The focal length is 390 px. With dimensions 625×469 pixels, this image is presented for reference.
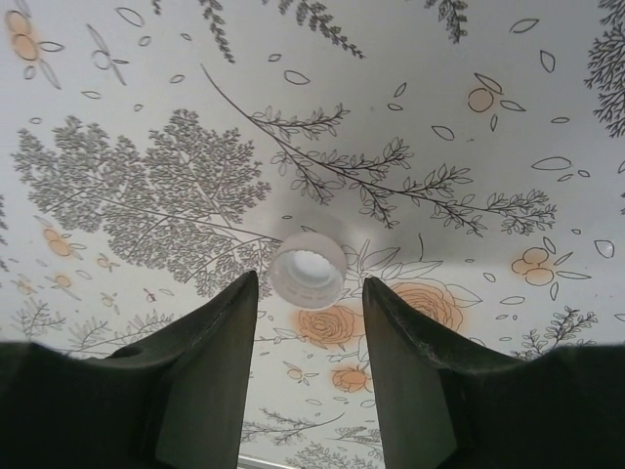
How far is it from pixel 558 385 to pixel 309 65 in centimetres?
11.4

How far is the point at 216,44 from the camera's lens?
0.415 ft

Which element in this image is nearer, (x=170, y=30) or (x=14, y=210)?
(x=170, y=30)

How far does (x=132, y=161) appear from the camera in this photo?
0.519 feet

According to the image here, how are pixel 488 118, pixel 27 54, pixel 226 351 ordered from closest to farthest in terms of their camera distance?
pixel 226 351
pixel 488 118
pixel 27 54

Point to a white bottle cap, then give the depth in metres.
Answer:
(308, 272), 0.156 metres

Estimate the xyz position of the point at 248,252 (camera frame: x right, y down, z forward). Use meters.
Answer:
(-0.029, 0.009, 0.170)

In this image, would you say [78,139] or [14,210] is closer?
[78,139]

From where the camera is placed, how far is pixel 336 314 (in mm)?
177

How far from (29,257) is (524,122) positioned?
0.240 m

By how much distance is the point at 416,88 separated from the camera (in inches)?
4.73

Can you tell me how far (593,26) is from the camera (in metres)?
0.103

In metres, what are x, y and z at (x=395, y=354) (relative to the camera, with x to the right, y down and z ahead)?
(0.019, 0.028, 0.088)

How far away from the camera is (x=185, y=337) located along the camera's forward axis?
84 millimetres

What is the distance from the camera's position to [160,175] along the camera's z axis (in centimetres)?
15.9

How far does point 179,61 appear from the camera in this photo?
5.21 inches

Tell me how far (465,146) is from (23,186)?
0.194m

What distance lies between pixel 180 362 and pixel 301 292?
0.092m
